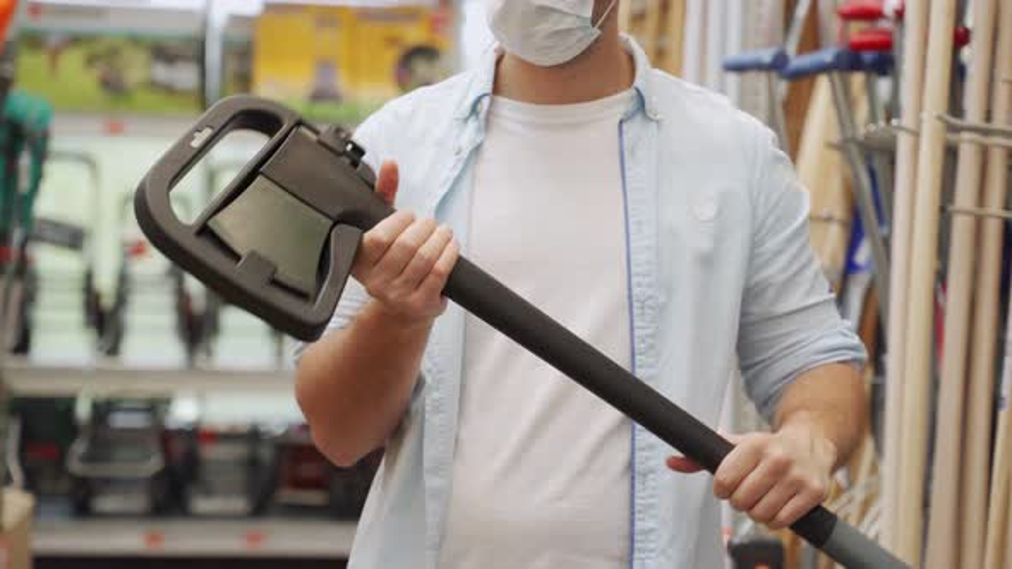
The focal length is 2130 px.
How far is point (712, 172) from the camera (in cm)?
210.6
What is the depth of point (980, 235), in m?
2.197
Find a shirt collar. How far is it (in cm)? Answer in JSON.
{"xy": [489, 81], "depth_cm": 211.5}
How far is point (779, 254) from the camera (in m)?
2.107
